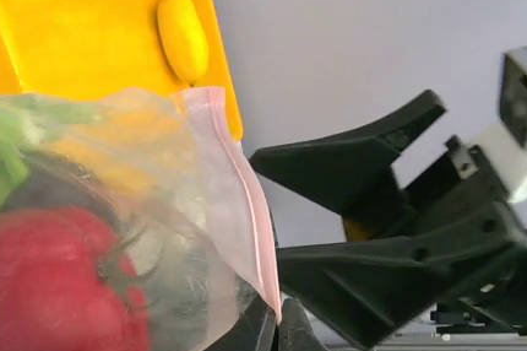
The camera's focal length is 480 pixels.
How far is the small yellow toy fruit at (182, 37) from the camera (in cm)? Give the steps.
Physical size ≈ 6.1 cm
Endpoints: (162, 44), (204, 30)
Apparent size = √((204 - 162)² + (44 - 30)²) = 44 px
Depth = focal length × physical size / apparent size = 480 × 6.1 / 44 = 66.5 cm
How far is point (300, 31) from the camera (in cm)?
79.1
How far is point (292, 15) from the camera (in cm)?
78.6
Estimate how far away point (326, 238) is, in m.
0.925
